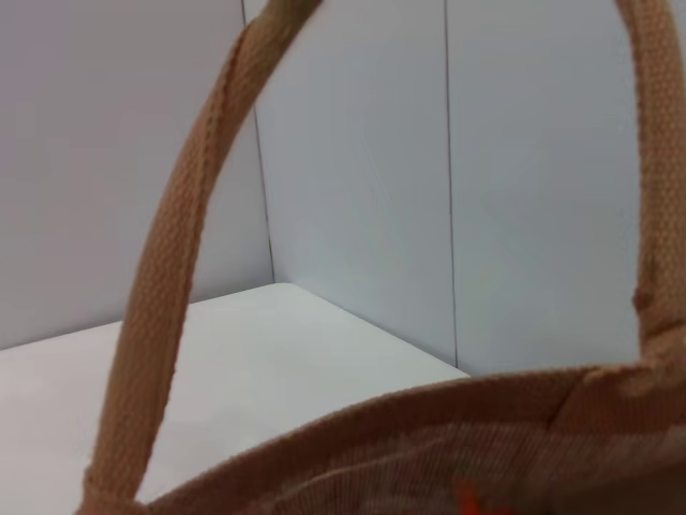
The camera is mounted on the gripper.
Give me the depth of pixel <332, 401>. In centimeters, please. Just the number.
58

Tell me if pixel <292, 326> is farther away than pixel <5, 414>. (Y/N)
Y

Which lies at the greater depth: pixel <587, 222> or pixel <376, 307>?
pixel <376, 307>

